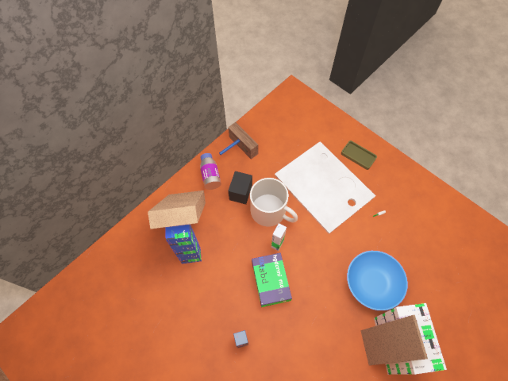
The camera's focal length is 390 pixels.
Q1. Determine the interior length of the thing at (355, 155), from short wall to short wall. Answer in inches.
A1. about 3.1 inches

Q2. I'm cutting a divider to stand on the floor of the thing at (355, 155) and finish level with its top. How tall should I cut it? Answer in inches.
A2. about 0.3 inches

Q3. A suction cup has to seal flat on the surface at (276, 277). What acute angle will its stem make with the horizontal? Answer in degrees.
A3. about 90 degrees

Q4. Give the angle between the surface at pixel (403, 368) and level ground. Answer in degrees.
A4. about 90 degrees

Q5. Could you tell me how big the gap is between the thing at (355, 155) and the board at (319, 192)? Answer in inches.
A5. about 0.8 inches

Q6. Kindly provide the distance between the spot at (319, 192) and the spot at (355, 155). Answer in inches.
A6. about 6.1 inches

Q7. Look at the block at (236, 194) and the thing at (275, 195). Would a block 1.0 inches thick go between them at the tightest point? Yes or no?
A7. no

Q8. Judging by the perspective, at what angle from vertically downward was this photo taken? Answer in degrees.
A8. about 26 degrees

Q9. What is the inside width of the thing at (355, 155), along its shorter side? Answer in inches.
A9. about 1.6 inches

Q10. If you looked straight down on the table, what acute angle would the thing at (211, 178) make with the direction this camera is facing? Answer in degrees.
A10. about 14 degrees

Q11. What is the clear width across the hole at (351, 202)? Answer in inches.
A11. about 0.8 inches

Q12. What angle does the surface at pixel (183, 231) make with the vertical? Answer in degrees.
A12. about 90 degrees

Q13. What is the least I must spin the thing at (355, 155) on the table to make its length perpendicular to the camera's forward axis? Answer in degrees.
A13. about 37 degrees

